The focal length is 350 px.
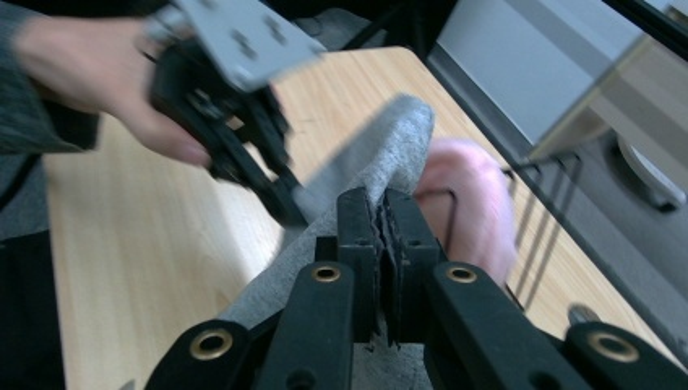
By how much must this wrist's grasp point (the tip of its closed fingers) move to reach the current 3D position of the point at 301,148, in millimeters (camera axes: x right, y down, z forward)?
(-66, -69, 367)

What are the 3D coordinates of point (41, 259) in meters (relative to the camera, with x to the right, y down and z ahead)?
(-0.314, 0.067, 0.363)

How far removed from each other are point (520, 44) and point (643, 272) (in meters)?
0.990

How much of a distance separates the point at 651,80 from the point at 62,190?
5.003 ft

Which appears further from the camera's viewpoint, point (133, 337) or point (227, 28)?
point (133, 337)

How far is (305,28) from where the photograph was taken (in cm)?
165.9

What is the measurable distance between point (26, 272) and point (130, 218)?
0.367ft

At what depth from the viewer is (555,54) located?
131.1cm

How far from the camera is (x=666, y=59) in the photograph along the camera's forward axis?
3.531ft

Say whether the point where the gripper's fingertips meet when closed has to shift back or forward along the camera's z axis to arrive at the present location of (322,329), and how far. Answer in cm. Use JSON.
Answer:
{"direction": "back", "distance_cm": 5.8}

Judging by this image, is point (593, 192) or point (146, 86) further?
point (593, 192)

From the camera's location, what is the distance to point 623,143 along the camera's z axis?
5.236 ft

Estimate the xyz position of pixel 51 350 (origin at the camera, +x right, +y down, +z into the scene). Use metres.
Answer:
(-0.271, 0.144, 0.324)

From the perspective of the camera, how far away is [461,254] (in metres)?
0.258

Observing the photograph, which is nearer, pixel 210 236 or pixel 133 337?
pixel 133 337

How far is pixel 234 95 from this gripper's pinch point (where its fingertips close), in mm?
148

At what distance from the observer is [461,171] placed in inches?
9.76

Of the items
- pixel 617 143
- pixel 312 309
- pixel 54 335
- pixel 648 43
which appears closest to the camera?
pixel 312 309

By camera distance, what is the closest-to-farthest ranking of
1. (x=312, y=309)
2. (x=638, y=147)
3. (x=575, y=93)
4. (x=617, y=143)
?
(x=312, y=309), (x=638, y=147), (x=575, y=93), (x=617, y=143)

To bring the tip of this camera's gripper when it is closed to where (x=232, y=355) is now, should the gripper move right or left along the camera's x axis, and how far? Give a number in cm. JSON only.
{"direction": "left", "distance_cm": 2.5}

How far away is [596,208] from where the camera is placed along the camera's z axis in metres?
1.451

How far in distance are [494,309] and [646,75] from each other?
1483 millimetres

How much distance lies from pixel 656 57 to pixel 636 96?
0.401 ft

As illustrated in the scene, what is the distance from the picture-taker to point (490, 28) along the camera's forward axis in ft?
4.949

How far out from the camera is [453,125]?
58.6 cm

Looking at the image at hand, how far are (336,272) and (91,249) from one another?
0.366m

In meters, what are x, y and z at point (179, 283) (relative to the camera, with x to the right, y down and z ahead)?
(-0.160, 0.087, 0.343)
